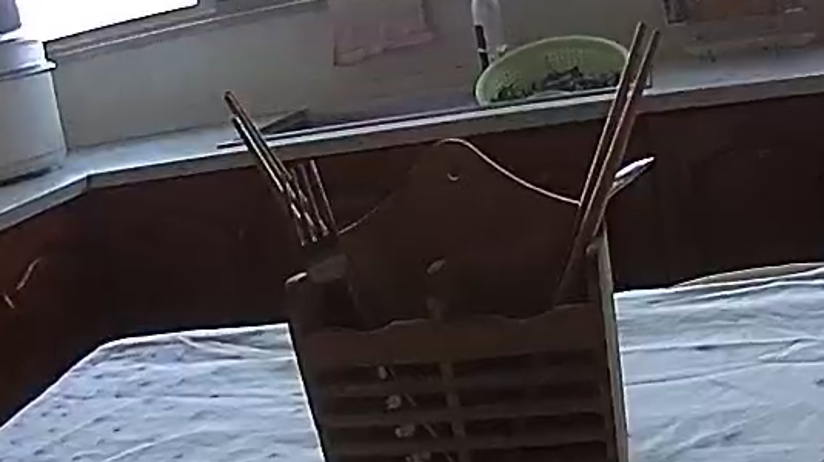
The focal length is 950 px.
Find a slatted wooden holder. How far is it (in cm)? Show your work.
Position in the image: (476, 421)
Edge pixels: (316, 427), (621, 385)
Span in the image = √((621 - 316)² + (427 - 385)²) = 308 px
Actual span ≈ 14.6 cm
Distance from the camera = focal length × actual span / span in the image = 950 × 14.6 / 308 = 45.0 cm
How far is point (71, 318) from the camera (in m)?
1.63
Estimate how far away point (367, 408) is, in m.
0.44
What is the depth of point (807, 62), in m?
1.63
